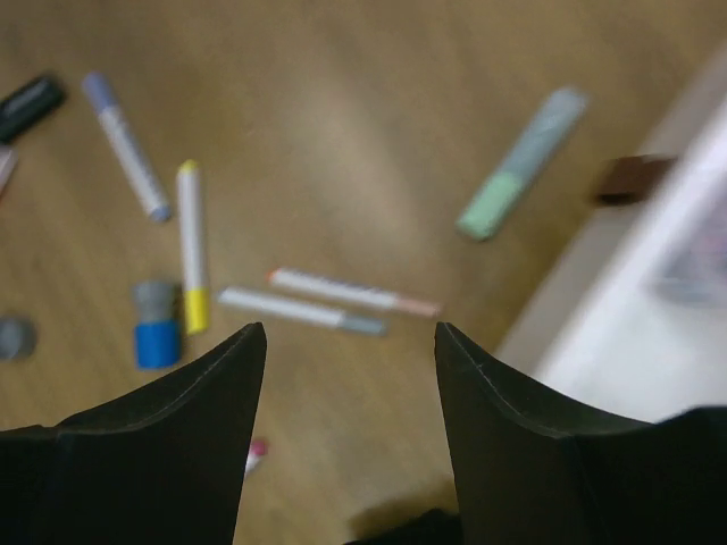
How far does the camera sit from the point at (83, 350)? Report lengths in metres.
0.334 metres

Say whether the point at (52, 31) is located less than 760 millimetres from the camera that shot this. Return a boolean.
true

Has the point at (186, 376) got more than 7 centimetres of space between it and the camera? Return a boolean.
true

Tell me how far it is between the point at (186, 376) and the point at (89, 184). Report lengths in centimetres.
30.9 centimetres

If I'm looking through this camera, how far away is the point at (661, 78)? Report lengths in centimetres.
30.9 centimetres

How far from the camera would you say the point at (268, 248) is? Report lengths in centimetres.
32.6 centimetres

